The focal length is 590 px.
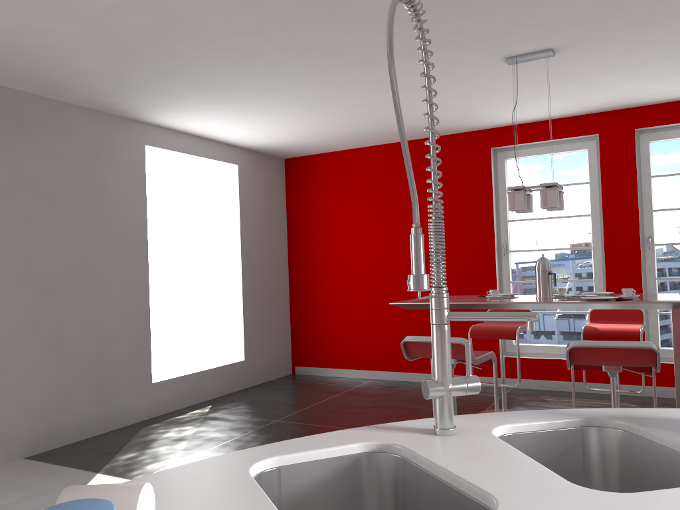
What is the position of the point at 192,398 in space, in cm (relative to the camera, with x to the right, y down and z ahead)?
(-140, 136, 559)

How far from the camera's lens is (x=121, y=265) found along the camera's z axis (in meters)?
4.92

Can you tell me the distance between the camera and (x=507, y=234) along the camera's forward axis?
5.97m

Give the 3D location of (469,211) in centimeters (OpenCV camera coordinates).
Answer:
(133, -45, 605)

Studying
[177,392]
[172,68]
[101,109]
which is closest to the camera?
[172,68]

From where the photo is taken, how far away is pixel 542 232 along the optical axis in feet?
19.1

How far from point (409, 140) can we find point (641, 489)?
540cm

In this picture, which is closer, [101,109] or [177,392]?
[101,109]

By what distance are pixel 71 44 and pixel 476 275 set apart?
4179 millimetres

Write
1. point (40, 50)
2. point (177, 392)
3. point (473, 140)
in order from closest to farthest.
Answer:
point (40, 50) < point (177, 392) < point (473, 140)

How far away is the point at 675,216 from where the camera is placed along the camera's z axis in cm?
527

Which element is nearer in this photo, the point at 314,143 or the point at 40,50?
the point at 40,50

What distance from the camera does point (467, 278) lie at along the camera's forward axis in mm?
6053

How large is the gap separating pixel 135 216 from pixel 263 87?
1.66m

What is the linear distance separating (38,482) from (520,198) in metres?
3.49

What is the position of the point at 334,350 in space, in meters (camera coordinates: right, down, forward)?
(-0.07, 1.10, 6.81)

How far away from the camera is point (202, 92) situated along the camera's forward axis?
442 cm

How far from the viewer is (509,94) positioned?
478 cm

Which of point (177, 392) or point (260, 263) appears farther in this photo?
point (260, 263)

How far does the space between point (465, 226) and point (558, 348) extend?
1504mm

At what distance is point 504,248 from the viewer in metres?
5.93

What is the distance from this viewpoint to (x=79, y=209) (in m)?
4.59

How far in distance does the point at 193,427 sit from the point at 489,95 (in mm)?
3604
